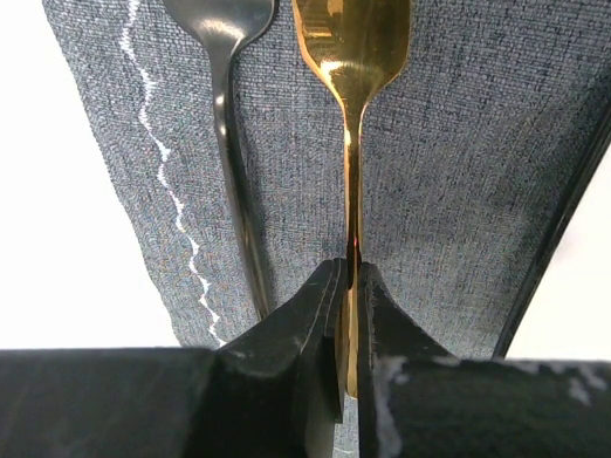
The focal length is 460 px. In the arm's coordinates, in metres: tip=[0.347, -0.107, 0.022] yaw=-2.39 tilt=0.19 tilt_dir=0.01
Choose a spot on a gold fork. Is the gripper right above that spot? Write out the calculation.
Gold fork: at (349, 50)
Going straight down, the gripper lands at: (357, 252)
Offset right in the picture ≈ 0.000 m
Offset up in the picture ≈ 0.073 m
Picture right, in the arm's axes = (cos(yaw), sin(yaw)) = (cos(-2.39), sin(-2.39)) = (-0.731, -0.683)
Picture up, in the arm's axes = (-sin(yaw), cos(yaw)) = (0.683, -0.731)
Move = offset right × picture right + offset up × picture up = 0.000 × (-0.731, -0.683) + 0.073 × (0.683, -0.731) = (0.050, -0.053) m
Target = tip + move = (0.347, -0.107) + (0.050, -0.053) = (0.397, -0.160) m
Distance to move = √(0.050² + (-0.053)²) = 0.073 m
Lined up (within 0.02 m)? 0.073 ≥ 0.02, so no
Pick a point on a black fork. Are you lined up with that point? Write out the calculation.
Black fork: at (224, 4)
Going straight down, the gripper lands at: (357, 252)
Offset right in the picture ≈ -0.030 m
Offset up in the picture ≈ 0.080 m
Picture right, in the arm's axes = (cos(yaw), sin(yaw)) = (cos(-2.39), sin(-2.39)) = (-0.731, -0.683)
Picture up, in the arm's axes = (-sin(yaw), cos(yaw)) = (0.683, -0.731)
Move = offset right × picture right + offset up × picture up = -0.030 × (-0.731, -0.683) + 0.080 × (0.683, -0.731) = (0.077, -0.038) m
Target = tip + move = (0.347, -0.107) + (0.077, -0.038) = (0.424, -0.145) m
Distance to move = √(0.077² + (-0.038)²) = 0.086 m
Lined up (within 0.02 m)? 0.086 ≥ 0.02, so no
